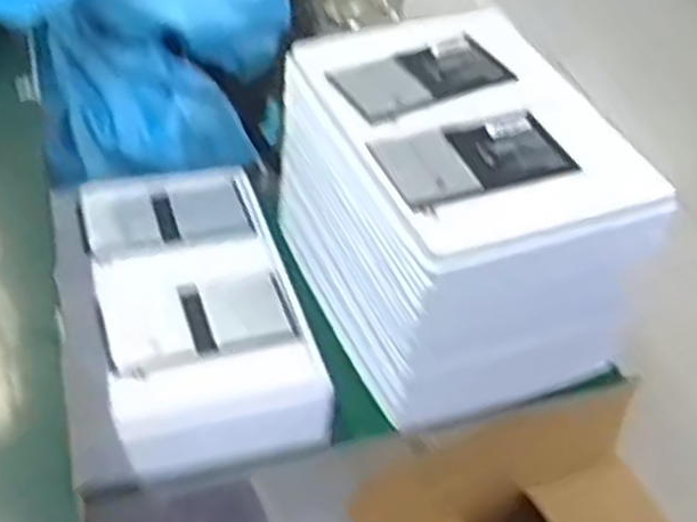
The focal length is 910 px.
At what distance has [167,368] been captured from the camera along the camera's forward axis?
0.811 metres

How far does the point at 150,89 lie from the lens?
3.545ft

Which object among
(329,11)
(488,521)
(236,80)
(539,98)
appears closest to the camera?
(539,98)

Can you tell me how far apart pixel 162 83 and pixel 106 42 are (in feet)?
0.262

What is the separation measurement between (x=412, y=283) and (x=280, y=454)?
0.686ft

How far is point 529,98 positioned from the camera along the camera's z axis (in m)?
0.905

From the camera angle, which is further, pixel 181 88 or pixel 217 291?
pixel 181 88

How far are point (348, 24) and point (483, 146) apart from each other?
32.83 inches

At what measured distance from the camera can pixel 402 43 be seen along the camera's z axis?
952 millimetres

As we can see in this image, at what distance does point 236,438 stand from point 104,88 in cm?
47.2

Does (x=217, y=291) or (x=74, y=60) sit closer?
(x=217, y=291)

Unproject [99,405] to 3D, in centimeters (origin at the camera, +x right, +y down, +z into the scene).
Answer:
(-21.4, 12.4, 78.1)

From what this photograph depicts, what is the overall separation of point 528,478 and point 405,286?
1.120 ft

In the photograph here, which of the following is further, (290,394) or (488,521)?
(488,521)

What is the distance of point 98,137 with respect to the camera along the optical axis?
1071mm

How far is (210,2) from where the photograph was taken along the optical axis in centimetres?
99.1

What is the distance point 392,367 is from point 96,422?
0.895ft

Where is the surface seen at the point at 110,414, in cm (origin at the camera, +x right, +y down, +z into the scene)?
(-20.4, 13.1, 77.4)

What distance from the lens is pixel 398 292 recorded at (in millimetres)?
808

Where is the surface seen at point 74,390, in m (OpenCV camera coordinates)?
(-0.237, 0.112, 0.782)

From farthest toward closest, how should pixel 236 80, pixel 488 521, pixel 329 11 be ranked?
pixel 329 11 > pixel 236 80 > pixel 488 521

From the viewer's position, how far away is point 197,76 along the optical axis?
1.093 metres

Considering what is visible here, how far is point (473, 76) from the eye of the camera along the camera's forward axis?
925mm
